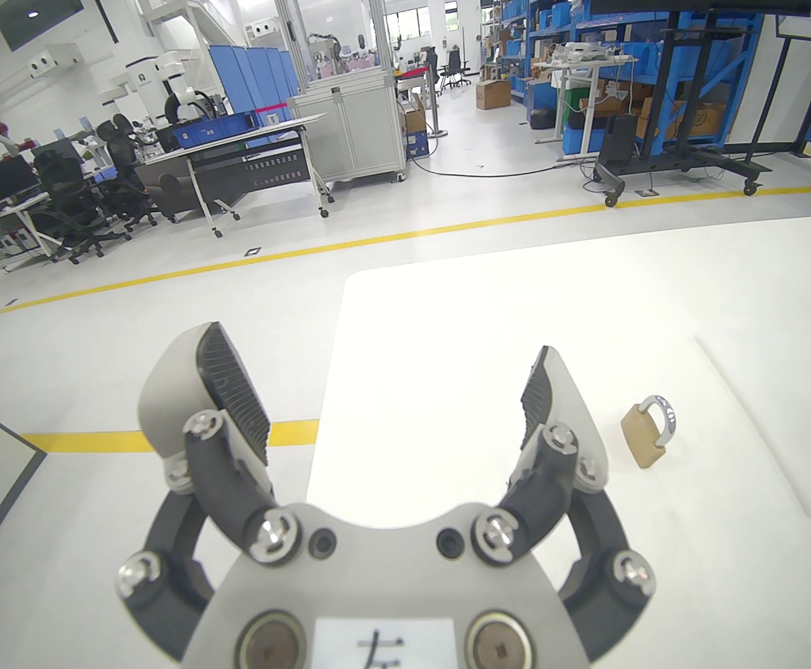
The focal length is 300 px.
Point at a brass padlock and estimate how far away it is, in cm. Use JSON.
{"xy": [646, 442], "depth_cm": 24.1}
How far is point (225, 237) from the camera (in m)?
2.78
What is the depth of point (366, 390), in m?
0.35
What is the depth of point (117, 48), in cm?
438.6
